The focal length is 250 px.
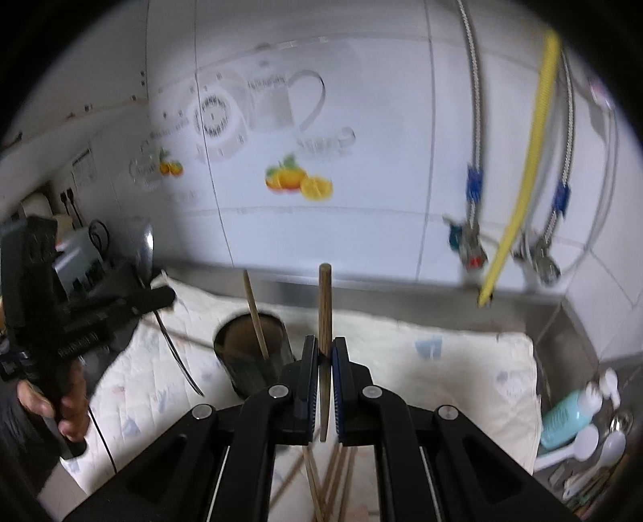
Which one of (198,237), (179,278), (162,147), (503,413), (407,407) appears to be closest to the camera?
(407,407)

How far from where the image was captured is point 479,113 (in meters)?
0.201

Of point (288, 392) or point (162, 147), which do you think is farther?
point (162, 147)

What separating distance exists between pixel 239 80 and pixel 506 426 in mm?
625

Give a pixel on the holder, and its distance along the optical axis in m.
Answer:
[249,357], 0.275 m

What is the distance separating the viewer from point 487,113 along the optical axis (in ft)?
0.670

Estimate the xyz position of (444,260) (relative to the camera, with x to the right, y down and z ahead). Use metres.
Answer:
(0.185, -0.023, 0.346)

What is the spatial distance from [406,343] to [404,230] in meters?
0.182

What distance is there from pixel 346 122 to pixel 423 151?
0.340ft

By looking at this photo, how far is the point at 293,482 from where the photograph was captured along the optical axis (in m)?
0.232

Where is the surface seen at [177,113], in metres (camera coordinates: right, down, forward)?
(-0.240, -0.266, 0.284)

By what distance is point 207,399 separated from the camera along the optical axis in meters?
0.332

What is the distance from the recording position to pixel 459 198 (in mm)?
284

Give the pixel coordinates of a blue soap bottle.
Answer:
(567, 418)

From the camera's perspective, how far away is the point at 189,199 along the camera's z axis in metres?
0.382

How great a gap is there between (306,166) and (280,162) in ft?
0.129

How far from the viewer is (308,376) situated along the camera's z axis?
0.087 meters

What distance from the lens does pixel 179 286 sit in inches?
18.82

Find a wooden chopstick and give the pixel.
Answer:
[324, 305]

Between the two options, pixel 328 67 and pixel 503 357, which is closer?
pixel 328 67
